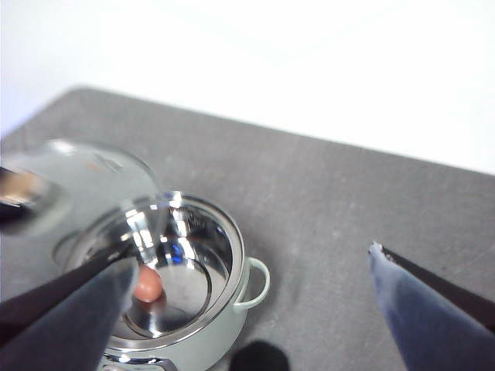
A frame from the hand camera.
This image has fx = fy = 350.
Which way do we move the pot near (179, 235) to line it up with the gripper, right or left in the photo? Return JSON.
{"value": "right"}

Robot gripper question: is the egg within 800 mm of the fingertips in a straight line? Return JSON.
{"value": true}

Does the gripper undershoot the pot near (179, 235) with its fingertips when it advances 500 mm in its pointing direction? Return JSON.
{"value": false}

